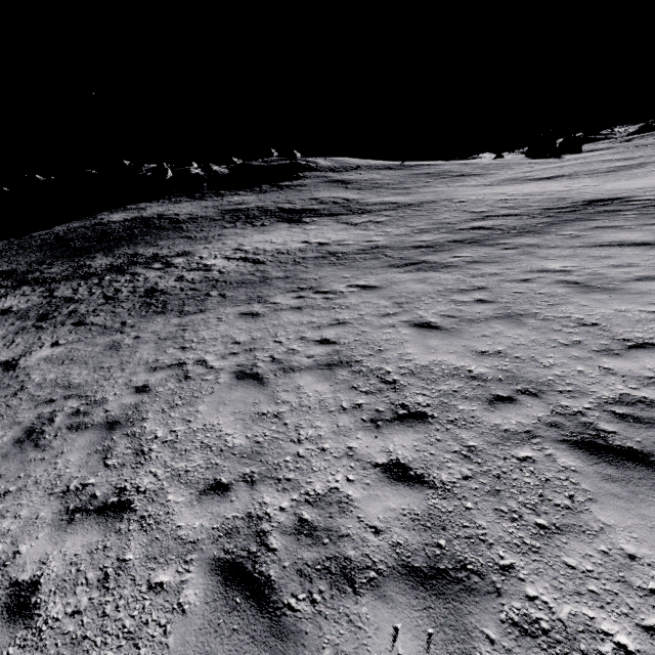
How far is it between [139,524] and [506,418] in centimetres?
480

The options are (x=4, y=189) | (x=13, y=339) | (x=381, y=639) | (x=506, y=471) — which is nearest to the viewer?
(x=381, y=639)

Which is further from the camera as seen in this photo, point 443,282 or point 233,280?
point 233,280

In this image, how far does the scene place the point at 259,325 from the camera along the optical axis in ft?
30.9

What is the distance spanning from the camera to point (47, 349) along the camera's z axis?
10914mm

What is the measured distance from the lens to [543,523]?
3088 mm

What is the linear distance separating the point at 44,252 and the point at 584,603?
4012 cm

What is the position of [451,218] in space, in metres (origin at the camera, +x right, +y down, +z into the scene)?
(7.97, -6.99, 21.00)

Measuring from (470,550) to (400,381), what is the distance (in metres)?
2.88

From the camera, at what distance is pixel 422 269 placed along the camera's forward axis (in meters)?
12.0

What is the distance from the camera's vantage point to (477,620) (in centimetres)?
252

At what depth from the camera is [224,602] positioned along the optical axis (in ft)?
9.70

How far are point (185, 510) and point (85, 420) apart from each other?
3820mm

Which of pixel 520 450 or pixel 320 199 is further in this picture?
pixel 320 199

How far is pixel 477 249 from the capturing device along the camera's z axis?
13.4 metres

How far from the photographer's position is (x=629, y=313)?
21.0 ft

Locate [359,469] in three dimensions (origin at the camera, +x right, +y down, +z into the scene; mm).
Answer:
(400, 1757, 4059)

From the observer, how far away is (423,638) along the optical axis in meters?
2.48

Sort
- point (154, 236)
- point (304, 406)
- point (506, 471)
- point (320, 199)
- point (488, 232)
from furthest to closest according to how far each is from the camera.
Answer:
point (320, 199), point (154, 236), point (488, 232), point (304, 406), point (506, 471)

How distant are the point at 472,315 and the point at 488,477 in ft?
15.3

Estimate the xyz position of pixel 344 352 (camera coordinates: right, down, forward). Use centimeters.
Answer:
(36, 54, 700)

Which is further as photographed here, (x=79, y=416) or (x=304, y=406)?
(x=79, y=416)

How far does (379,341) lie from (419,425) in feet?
9.29
